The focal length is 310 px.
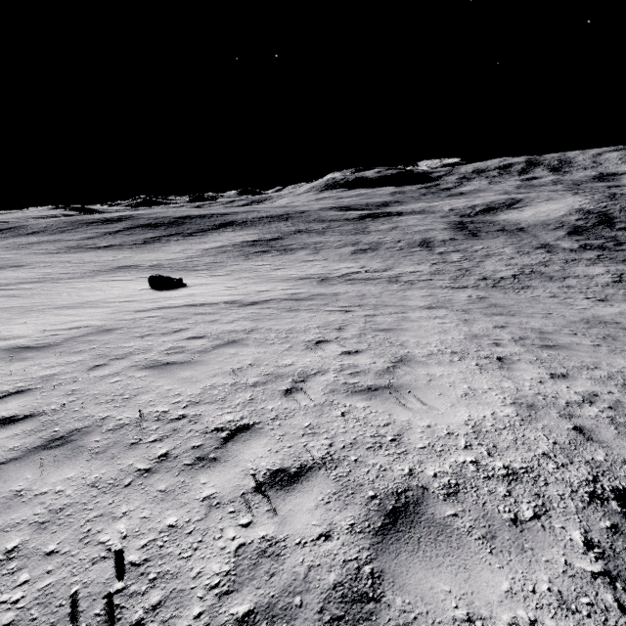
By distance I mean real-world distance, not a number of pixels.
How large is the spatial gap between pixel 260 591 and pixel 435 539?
144 cm

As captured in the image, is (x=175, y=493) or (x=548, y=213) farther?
(x=548, y=213)

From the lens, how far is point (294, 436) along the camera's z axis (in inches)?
156

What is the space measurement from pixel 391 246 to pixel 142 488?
35.8m

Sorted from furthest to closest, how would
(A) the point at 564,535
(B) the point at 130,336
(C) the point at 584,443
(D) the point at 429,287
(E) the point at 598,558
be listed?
(D) the point at 429,287 → (B) the point at 130,336 → (C) the point at 584,443 → (A) the point at 564,535 → (E) the point at 598,558

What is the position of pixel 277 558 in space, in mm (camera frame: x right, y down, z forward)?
(-280, 1922, 2455)

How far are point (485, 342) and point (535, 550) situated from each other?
637 cm

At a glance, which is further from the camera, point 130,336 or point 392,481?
point 130,336

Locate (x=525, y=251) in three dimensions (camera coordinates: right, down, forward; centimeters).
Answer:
(2028, -583, 2984)

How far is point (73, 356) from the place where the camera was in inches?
273

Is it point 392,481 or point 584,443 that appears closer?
point 392,481

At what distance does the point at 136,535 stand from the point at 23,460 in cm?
204

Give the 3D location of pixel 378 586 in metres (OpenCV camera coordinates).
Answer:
(0.47, 1.96, 2.25)

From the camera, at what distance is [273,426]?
13.7ft

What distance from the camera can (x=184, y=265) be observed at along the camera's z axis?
3031 cm

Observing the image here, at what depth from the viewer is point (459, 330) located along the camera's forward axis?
932 cm

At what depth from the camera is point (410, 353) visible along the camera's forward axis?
23.5ft

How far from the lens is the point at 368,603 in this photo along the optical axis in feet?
7.05

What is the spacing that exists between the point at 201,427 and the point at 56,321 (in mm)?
9188

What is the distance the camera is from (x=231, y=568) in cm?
238

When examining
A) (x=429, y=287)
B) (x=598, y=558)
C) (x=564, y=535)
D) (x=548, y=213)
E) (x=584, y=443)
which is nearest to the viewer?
(x=598, y=558)

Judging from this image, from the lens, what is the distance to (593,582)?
2258 millimetres

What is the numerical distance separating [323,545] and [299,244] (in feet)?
134
